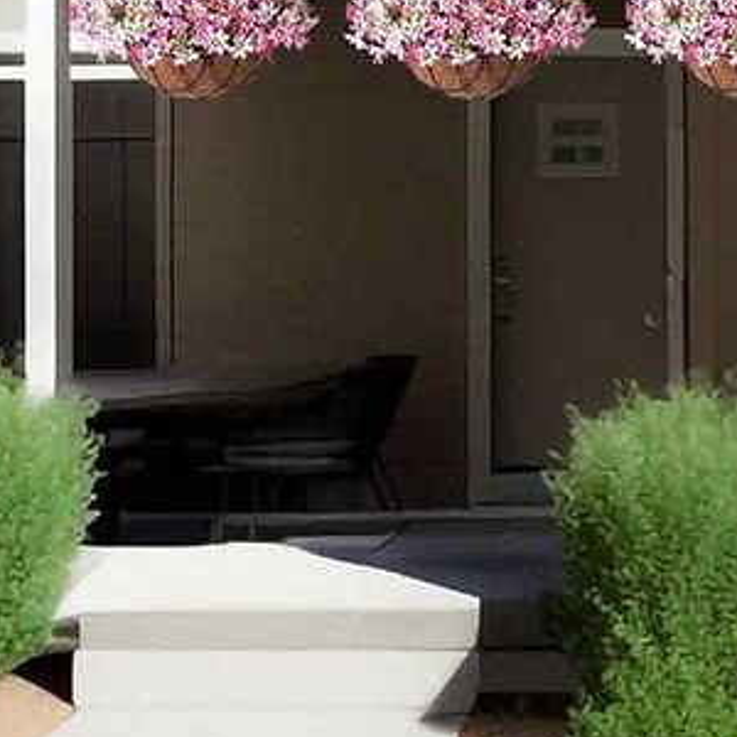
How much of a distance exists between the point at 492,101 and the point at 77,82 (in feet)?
9.43

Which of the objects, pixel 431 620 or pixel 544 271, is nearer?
pixel 431 620

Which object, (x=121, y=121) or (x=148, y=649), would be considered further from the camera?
(x=121, y=121)

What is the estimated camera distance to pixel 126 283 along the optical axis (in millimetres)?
15374

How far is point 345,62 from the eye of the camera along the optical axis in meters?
14.5

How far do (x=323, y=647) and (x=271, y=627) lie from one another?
17 cm

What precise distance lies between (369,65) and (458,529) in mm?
3644

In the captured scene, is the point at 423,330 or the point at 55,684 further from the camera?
the point at 423,330

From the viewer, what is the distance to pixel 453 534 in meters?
11.3

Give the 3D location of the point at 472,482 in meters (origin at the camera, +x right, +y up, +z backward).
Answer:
(0.52, -0.57, -14.31)

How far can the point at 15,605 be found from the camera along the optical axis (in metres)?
8.86

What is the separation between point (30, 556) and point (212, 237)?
5.98m

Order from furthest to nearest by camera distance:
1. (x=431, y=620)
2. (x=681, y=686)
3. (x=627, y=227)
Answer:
(x=627, y=227)
(x=431, y=620)
(x=681, y=686)

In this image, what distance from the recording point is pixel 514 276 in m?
14.3

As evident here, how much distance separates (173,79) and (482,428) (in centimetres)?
471

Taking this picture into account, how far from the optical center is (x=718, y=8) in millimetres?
8992

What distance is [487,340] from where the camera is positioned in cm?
1428

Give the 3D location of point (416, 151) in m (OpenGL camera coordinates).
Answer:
(0.24, 1.09, -14.43)

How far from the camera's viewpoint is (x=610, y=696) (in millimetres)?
7712

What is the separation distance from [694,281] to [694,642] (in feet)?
17.0

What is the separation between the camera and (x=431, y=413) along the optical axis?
47.4 ft

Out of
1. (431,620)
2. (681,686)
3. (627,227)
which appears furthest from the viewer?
(627,227)

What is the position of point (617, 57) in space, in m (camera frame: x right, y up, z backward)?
(1.23, 1.53, -14.09)
